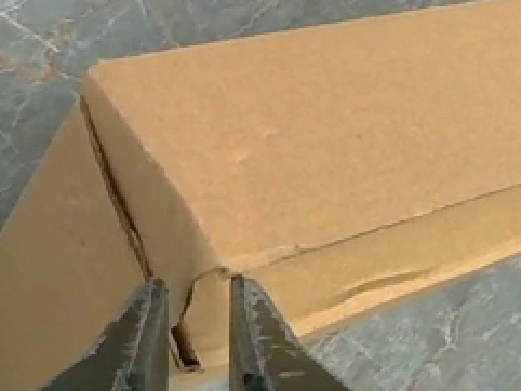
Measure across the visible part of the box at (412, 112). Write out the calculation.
Real size ≈ 6.6 cm
Opposite edges: (395, 16), (443, 280)
Size in pixels = √((443 − 395)² + (280 − 16)²) = 268 px
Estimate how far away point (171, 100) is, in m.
0.175
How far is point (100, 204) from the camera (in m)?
0.185
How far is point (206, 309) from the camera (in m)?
0.163
